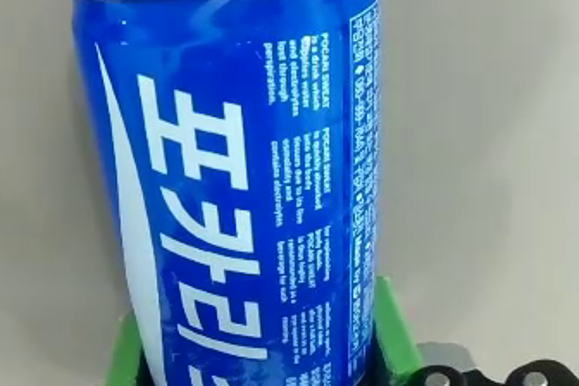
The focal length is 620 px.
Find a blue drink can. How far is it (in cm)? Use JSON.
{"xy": [230, 59], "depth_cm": 8.1}
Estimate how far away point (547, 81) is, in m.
0.15
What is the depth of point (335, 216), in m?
0.10
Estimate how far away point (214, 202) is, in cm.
9.0
